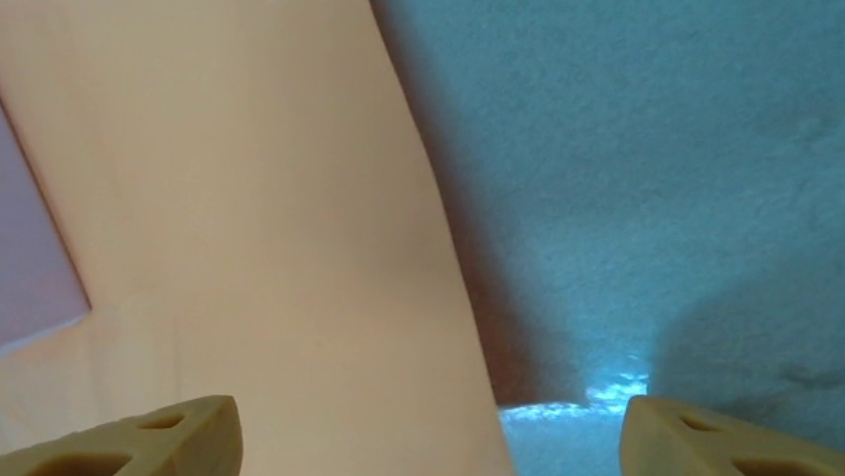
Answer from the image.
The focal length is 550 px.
If I pad the canvas so the box @ (24,240) ends up centred, which side needs the extra padding, right or left?
Answer: left
Suppose you trimmed away the right half of the picture. Would most of the box @ (24,240) remain?
Answer: yes
